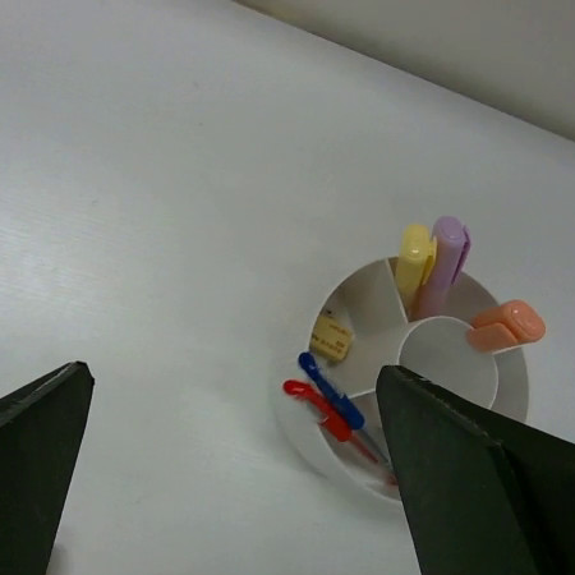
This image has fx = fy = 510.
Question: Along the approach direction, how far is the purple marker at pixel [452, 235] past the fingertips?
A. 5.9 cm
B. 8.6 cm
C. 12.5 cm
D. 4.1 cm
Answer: C

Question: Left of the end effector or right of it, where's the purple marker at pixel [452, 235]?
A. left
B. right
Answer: B

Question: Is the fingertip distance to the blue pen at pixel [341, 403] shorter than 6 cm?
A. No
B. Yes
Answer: A

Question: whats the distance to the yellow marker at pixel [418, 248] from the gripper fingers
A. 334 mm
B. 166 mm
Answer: B

